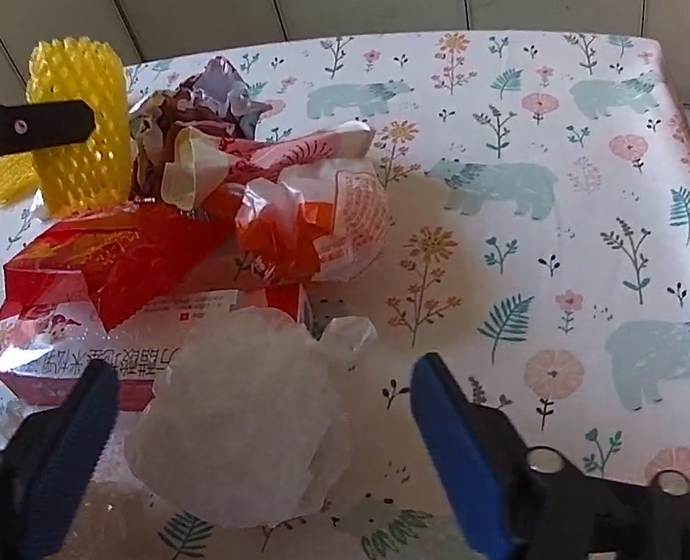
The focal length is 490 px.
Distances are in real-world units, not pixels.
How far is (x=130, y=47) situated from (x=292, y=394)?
115.0 centimetres

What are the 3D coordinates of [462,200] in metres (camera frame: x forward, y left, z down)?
(0.224, -0.056, -0.036)

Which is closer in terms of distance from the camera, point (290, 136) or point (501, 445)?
point (501, 445)

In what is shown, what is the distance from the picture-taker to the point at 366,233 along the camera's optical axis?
0.574ft

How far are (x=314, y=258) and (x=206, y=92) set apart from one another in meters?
0.119

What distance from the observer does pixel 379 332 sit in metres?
0.190

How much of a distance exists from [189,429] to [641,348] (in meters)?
0.159

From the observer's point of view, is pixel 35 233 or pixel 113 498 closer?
pixel 113 498

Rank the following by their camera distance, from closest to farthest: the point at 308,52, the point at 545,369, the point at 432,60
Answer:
1. the point at 545,369
2. the point at 432,60
3. the point at 308,52

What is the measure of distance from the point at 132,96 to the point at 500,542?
0.393 metres

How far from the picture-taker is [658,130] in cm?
21.7

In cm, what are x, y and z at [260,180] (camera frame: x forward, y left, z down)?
(17.2, 3.0, -3.6)

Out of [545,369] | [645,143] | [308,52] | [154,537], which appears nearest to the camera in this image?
[154,537]

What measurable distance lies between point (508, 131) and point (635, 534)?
0.222 metres

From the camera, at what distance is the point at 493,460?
0.081 meters

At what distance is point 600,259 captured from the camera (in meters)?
0.190

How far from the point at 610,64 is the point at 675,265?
0.156 m

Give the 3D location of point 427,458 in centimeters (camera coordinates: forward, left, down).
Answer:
(15.5, -2.9, 6.0)

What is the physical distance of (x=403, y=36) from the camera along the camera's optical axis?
1.010 feet

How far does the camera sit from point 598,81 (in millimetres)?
256

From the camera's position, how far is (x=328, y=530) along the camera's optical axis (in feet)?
0.474

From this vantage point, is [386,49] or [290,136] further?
[386,49]

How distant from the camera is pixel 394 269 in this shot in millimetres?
208
